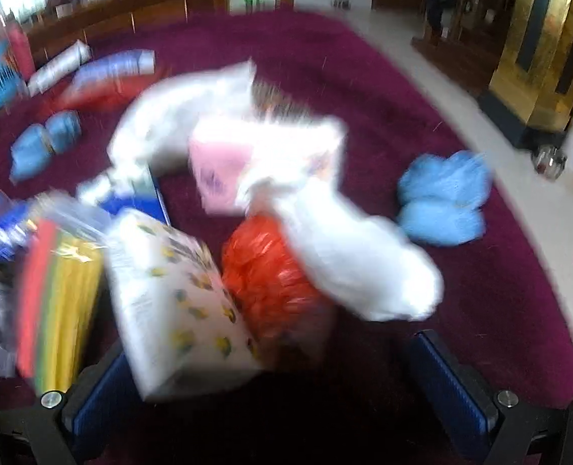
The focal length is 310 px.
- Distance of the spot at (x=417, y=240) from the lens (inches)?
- 6.5 in
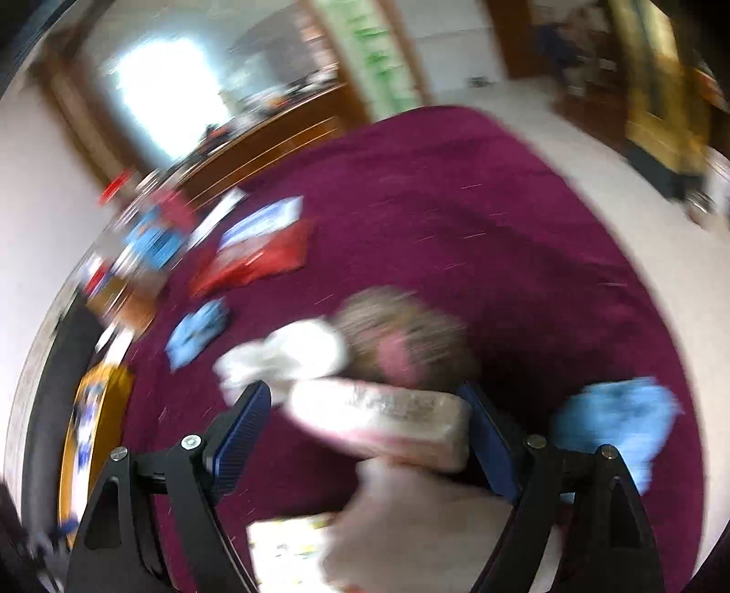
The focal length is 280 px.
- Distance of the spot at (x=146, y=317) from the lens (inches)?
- 13.8 in
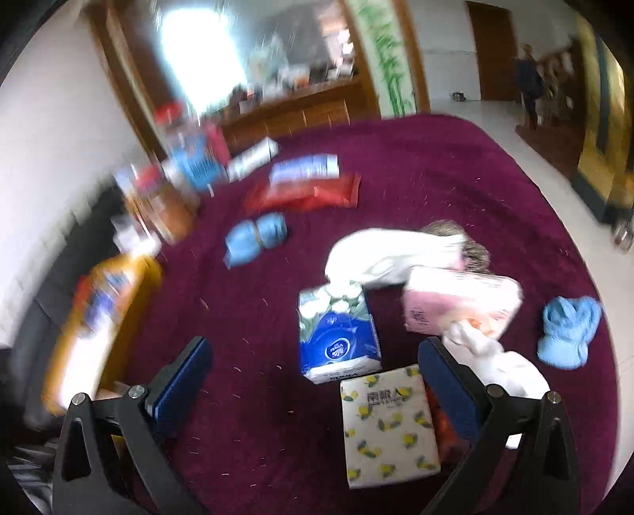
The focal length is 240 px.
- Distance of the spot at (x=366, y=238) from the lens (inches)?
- 6.7 in
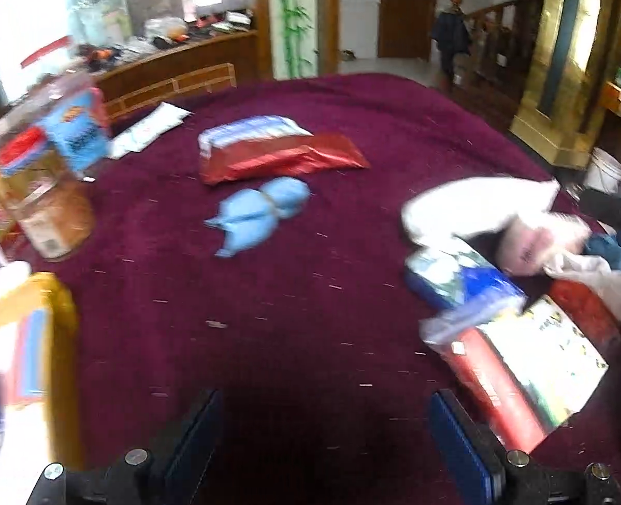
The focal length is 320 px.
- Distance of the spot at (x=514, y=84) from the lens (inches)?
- 87.3 in
